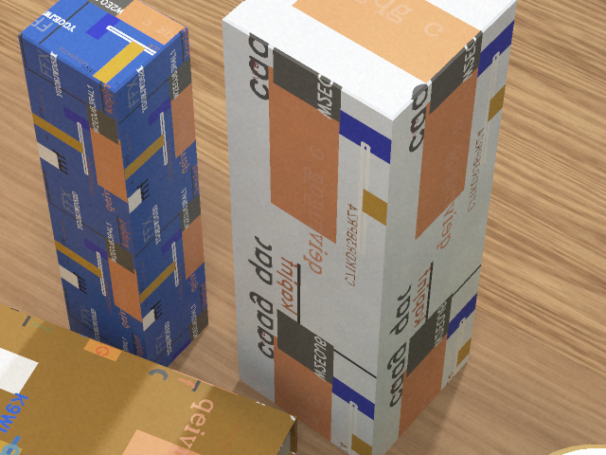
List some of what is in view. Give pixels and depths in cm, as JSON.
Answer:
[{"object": "box", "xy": [120, 172], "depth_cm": 64.0}]

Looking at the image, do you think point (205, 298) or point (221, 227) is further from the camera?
point (221, 227)

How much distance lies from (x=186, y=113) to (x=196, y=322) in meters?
0.13

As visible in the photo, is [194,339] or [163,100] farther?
[194,339]

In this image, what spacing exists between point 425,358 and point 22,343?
0.543ft

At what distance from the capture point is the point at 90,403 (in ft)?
2.34

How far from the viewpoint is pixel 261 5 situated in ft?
1.92

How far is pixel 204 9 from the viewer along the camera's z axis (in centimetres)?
203.5

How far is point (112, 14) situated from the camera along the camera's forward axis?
627 millimetres

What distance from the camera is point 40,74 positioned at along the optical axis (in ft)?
2.07

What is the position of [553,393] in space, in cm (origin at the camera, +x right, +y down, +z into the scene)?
(10.5, 7.0, 74.7)

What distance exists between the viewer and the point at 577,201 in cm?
186.3

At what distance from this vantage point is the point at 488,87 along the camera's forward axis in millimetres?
608

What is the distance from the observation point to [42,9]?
203.5 cm

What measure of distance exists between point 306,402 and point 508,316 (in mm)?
1070

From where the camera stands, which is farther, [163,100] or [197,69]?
[197,69]

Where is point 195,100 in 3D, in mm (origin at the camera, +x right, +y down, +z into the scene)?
(-118, -138, 1949)

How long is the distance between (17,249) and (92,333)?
6.6 cm
